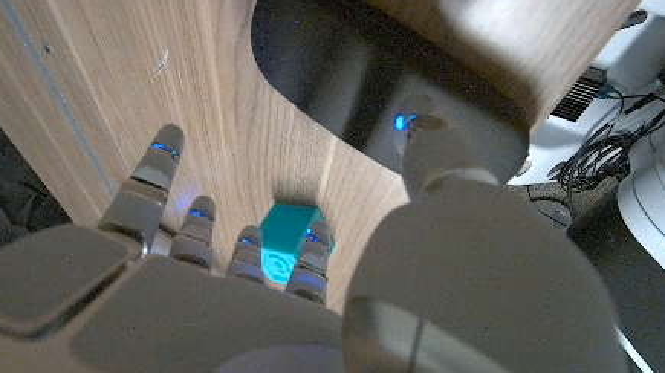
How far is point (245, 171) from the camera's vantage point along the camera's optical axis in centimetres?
33.6

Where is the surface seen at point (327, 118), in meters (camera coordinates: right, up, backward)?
(-0.004, 0.038, -0.204)

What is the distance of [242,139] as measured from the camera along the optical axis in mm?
304

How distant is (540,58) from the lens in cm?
16.9

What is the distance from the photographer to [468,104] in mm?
171

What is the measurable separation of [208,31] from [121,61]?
124 millimetres

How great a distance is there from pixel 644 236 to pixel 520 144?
1.087 feet

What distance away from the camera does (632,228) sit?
39.9cm

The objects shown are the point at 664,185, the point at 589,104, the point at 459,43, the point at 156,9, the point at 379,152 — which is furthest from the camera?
the point at 589,104

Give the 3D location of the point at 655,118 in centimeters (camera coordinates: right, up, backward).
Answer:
(57.2, 11.1, -64.8)

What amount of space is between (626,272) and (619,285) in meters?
0.02

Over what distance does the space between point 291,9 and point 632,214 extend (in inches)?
17.05

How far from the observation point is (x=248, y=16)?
218 mm

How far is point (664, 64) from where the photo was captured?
586 mm

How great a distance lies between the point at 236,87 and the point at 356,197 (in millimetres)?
129

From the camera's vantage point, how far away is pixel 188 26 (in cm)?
24.5

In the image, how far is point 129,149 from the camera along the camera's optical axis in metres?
0.41

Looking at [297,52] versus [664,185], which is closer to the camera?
[297,52]

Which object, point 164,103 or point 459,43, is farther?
point 164,103

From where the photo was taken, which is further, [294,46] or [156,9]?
[156,9]

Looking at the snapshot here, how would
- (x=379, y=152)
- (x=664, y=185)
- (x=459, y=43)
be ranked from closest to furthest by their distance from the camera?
(x=459, y=43), (x=379, y=152), (x=664, y=185)

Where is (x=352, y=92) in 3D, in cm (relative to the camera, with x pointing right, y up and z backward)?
(1.0, 4.7, -18.7)

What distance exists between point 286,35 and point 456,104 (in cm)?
9.5
